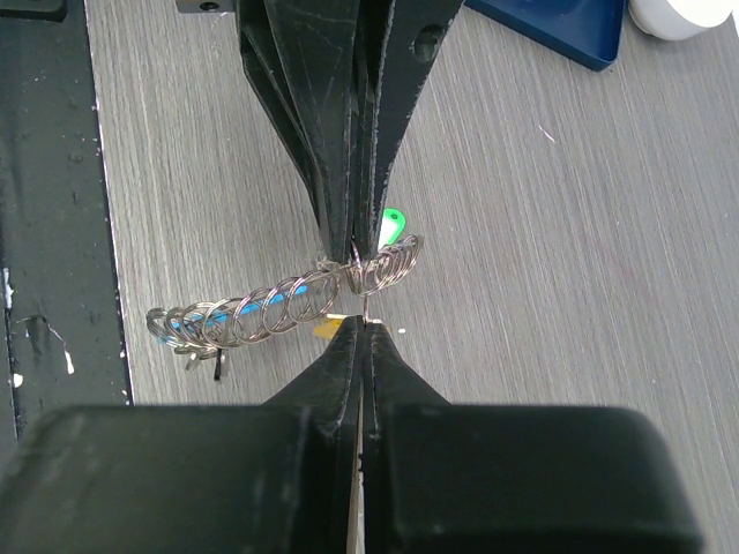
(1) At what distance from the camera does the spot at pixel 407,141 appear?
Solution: 374 mm
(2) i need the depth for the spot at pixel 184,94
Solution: 322 mm
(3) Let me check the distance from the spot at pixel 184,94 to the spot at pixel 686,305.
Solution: 491 mm
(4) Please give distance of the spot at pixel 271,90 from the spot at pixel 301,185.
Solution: 189 mm
